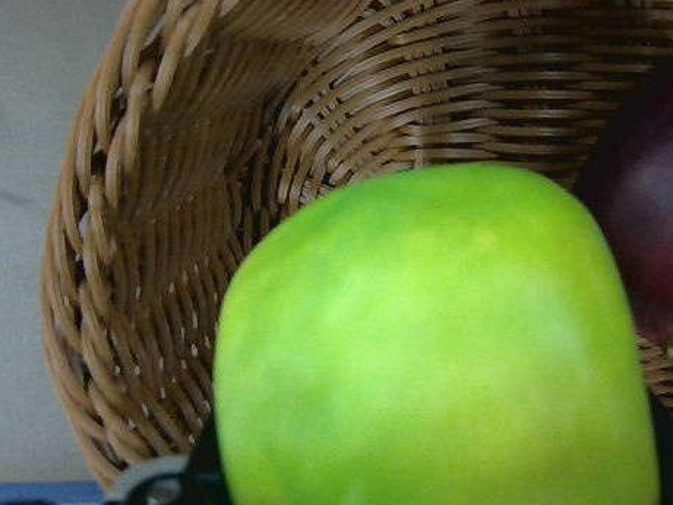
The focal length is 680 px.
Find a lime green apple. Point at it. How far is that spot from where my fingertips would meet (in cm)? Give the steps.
Where the fingertips would meet: at (429, 398), depth ≈ 16.0 cm
Lime green apple: at (426, 337), depth ≈ 11.6 cm
Ahead = object depth - fingertip depth = 11.6 - 16.0 = -4.4 cm
Right of the fingertips ≈ -0.4 cm
Down from the fingertips ≈ -2.6 cm
Distance = sqrt(ahead^2 + right^2 + down^2) = sqrt((-4.4)^2 + (-0.4)^2 + (-2.6)^2) = 5.1 cm
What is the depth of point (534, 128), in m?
0.212
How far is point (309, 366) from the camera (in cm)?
11.7
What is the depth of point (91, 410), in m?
0.164
